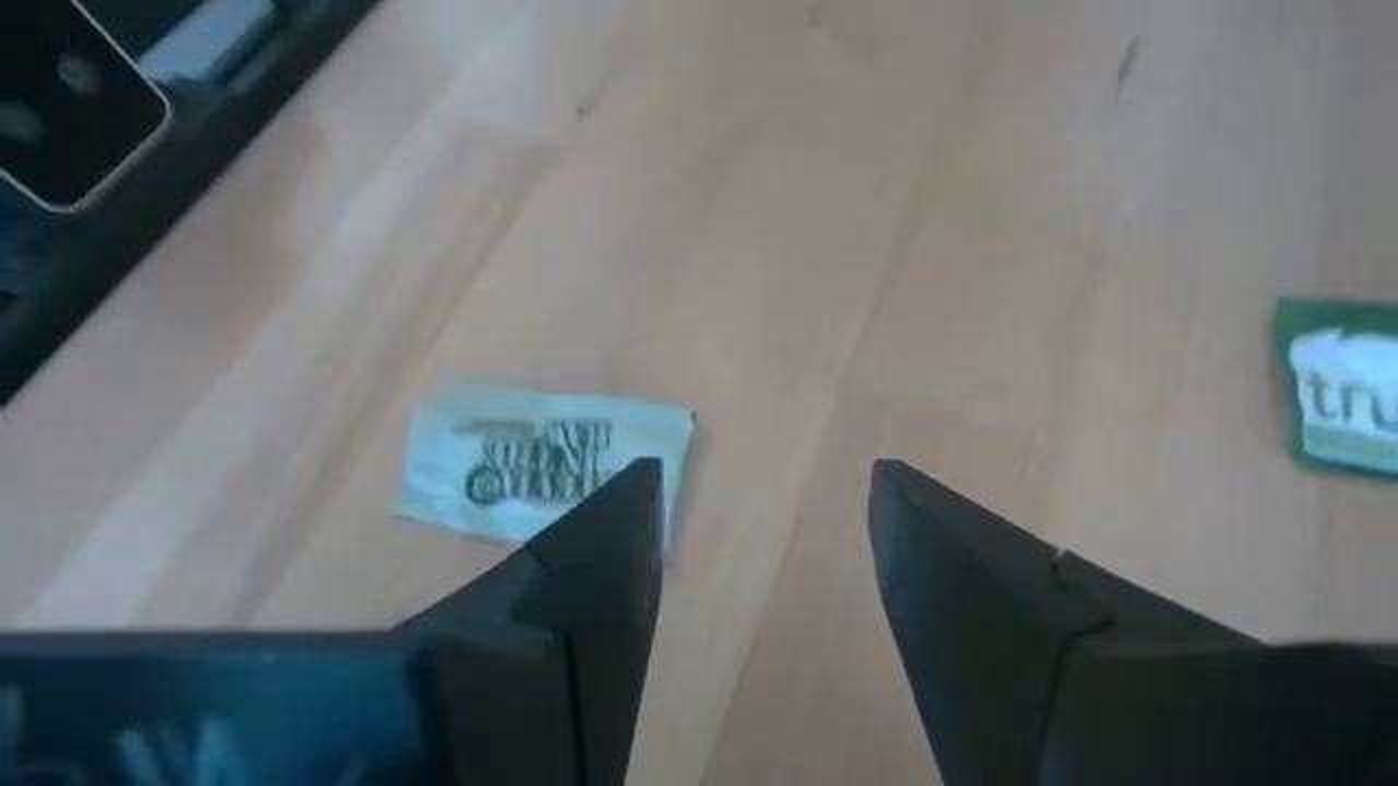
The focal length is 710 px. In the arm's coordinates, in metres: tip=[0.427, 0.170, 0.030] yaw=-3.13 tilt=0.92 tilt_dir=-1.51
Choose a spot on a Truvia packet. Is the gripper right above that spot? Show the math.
Truvia packet: at (1337, 337)
Going straight down, the gripper lands at: (762, 578)
Gap right in the image ≈ 0.125 m
Gap up in the image ≈ 0.048 m
Image right, in the arm's axes = (cos(yaw), sin(yaw)) = (cos(-3.13), sin(-3.13)) = (-1.000, -0.012)
Image up, in the arm's axes = (-sin(yaw), cos(yaw)) = (0.012, -1.000)
Move = gap right · image right + gap up · image up = 0.125 · (-1.000, -0.012) + 0.048 · (0.012, -1.000) = (-0.124, -0.050) m
Target = tip + move = (0.427, 0.170) + (-0.124, -0.050) = (0.303, 0.120) m
Length of the move = √((-0.124)² + (-0.050)²) = 0.134 m
Lined up (within 0.02 m)? 0.134 ≥ 0.02, so no
